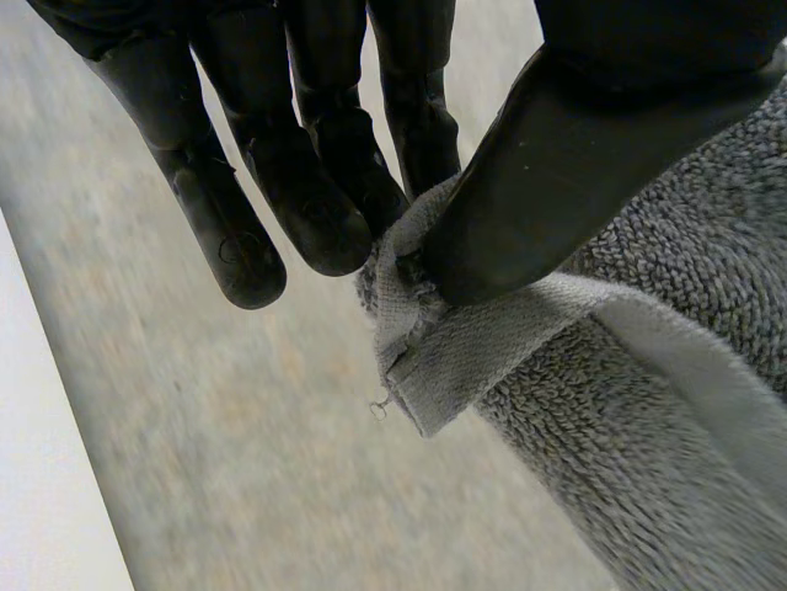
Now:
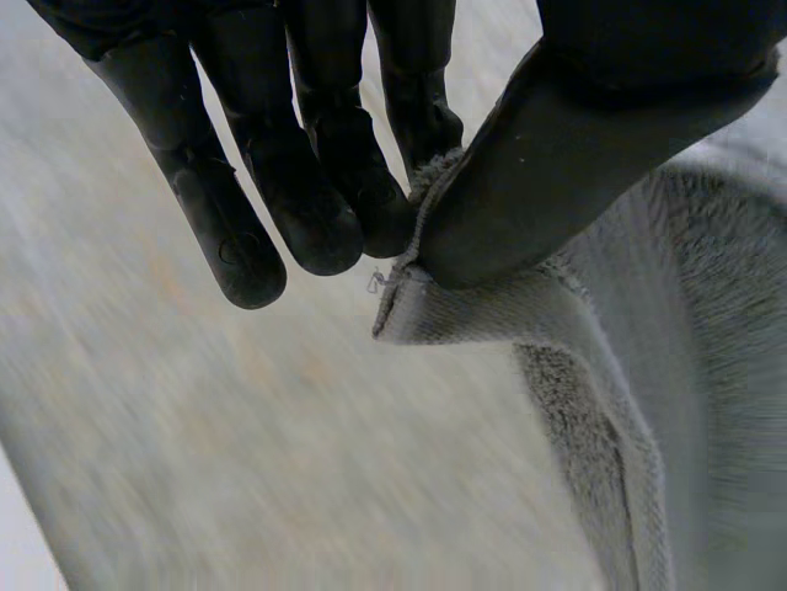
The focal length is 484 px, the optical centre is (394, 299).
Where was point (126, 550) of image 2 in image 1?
[162, 507]
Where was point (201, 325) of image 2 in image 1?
[245, 318]
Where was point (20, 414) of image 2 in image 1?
[86, 377]
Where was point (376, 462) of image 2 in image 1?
[387, 460]
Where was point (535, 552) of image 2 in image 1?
[521, 560]
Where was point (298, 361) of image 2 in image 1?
[327, 360]
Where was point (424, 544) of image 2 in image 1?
[421, 539]
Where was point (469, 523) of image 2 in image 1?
[464, 526]
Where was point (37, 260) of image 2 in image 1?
[111, 244]
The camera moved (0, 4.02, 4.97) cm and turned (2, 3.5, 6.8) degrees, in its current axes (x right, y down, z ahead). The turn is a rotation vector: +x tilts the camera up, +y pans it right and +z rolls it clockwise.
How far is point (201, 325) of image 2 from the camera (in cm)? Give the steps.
In image 1: (245, 318)
Lens distortion: small
With the camera's turn undone = (245, 318) rotated by (-2, -3.5, -6.8) degrees = (216, 355)
Disparity in y = 355 - 325 = 30 px
Pixels from centre = 355 - 299 = 56 px
Depth = (focal length * move down - pixels from centre * move ahead) / disparity = (484 * 4.02 - 56 * 4.97) / 30 = (1945.68 - 278.32) / 30 = 1667.36 / 30 = 55.6 cm
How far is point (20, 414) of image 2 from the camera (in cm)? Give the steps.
In image 1: (86, 377)
Lens distortion: small
With the camera's turn undone = (86, 377) rotated by (-2, -3.5, -6.8) degrees = (53, 438)
Disparity in x = 53 - 20 = 33 px
Pixels from centre = 53 - 394 = -341 px
Depth = (focal length * move right - pixels from centre * move ahead) / disparity = (484 * 0 - (-341) * 4.97) / 33 = (0 - (-1694.77)) / 33 = 1694.77 / 33 = 51.4 cm
